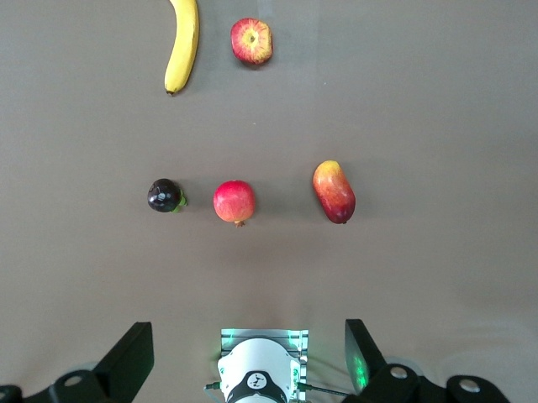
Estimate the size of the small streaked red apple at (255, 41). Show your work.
Physical span ≈ 6.5 cm
Edge pixels: (231, 41), (271, 41)
Apparent span = 271 - 231 = 40 px
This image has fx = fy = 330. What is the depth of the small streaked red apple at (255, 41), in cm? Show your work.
Distance = focal length · physical span / apparent span = 330 · 6.5 / 40 = 53.6 cm
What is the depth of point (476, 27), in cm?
55.0
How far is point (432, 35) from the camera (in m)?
0.554
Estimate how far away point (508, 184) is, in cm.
62.5
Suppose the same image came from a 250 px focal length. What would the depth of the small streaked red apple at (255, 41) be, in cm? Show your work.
Distance = focal length · physical span / apparent span = 250 · 6.5 / 40 = 40.6 cm
